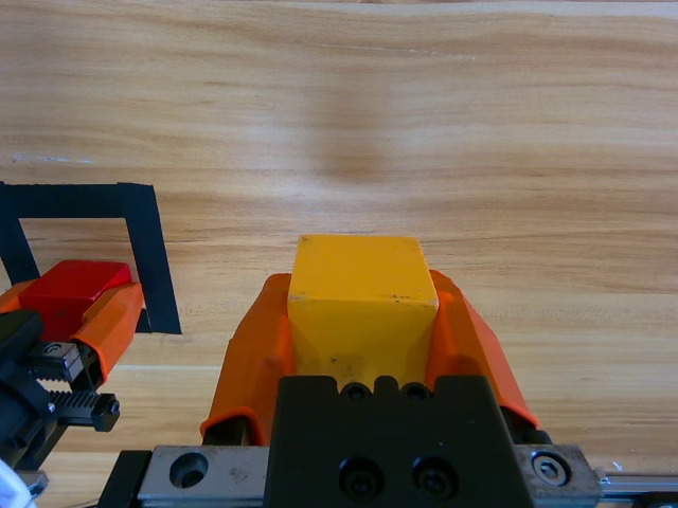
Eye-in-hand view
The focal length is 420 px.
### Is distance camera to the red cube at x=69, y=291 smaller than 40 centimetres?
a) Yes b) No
a) Yes

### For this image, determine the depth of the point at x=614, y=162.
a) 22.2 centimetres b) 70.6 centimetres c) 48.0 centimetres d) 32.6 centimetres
a) 22.2 centimetres

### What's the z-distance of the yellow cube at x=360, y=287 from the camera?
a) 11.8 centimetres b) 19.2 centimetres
a) 11.8 centimetres

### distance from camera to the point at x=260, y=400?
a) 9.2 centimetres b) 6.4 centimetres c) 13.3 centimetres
a) 9.2 centimetres

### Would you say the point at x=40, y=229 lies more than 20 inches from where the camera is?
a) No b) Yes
a) No

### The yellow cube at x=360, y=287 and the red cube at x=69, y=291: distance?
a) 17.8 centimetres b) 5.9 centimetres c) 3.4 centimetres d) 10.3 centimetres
a) 17.8 centimetres

